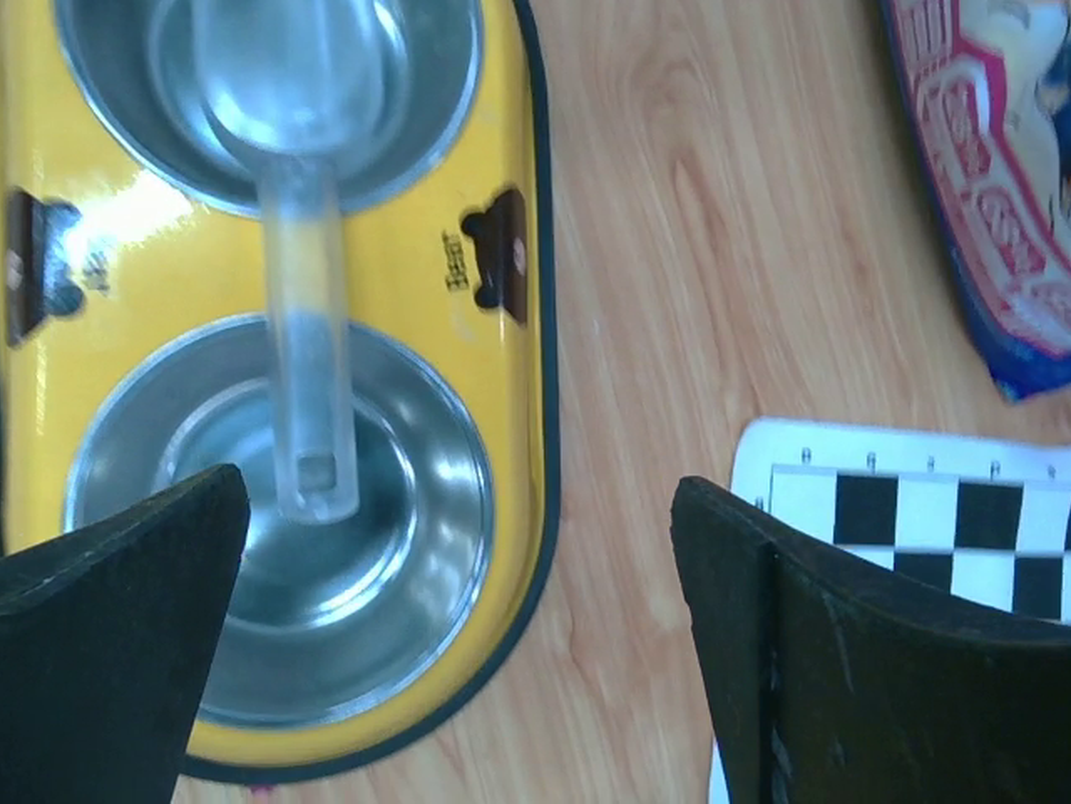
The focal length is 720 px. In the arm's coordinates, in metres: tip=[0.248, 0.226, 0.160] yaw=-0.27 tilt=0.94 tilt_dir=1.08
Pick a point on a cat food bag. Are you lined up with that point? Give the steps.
Cat food bag: at (1051, 84)
Where the gripper would land, going straight down: (380, 459)
Offset right in the image ≈ 0.227 m
Offset up in the image ≈ 0.130 m
Image right, in the arm's axes = (cos(yaw), sin(yaw)) = (cos(-0.27), sin(-0.27)) = (0.964, -0.267)
Image up, in the arm's axes = (-sin(yaw), cos(yaw)) = (0.267, 0.964)
Move = offset right × image right + offset up × image up = 0.227 × (0.964, -0.267) + 0.130 × (0.267, 0.964) = (0.254, 0.065) m
New position = tip + move = (0.248, 0.226) + (0.254, 0.065) = (0.502, 0.291) m
Length of the move = √(0.254² + 0.065²) = 0.262 m
Lined up (within 0.02 m)? 0.262 ≥ 0.02, so no
